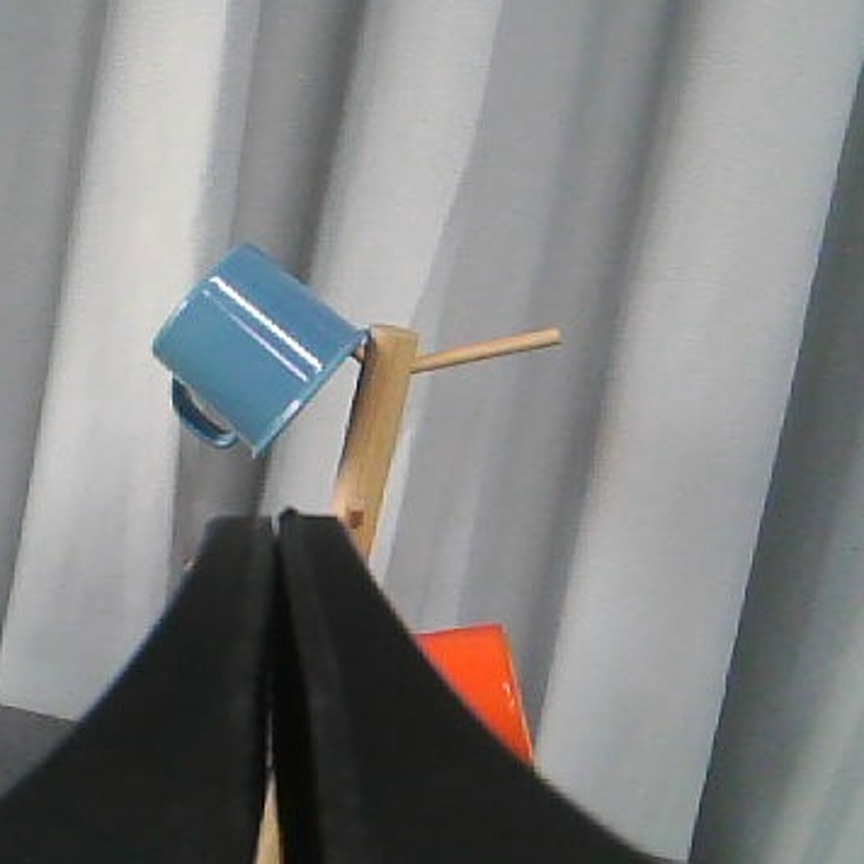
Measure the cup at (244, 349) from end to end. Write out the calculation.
True size ≈ 6.8 cm
Edge pixels: (186, 295), (304, 404)
Size in pixels = √((304 − 186)² + (404 − 295)²) = 161 px
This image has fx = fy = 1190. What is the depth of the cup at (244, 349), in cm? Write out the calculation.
Depth = focal length × true size ÷ size in pixels = 1190 × 6.8 ÷ 161 = 50.3 cm
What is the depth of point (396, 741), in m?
0.075
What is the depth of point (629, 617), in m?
0.653
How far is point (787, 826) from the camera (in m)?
0.674
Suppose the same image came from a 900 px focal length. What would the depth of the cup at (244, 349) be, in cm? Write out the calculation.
Depth = focal length × true size ÷ size in pixels = 900 × 6.8 ÷ 161 = 38.0 cm
